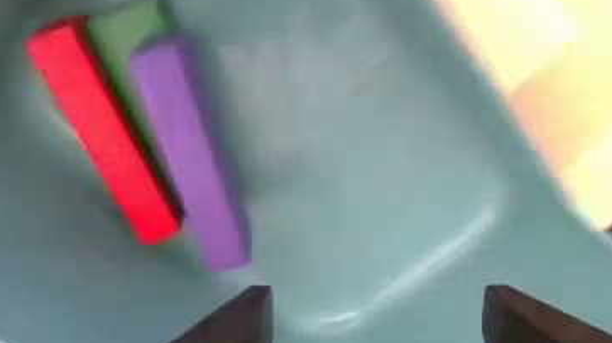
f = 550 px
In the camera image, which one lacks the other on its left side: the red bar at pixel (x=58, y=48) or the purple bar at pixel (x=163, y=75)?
the red bar
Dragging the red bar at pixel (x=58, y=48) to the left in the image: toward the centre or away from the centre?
away from the centre
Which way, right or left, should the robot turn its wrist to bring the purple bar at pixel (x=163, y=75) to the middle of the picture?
left
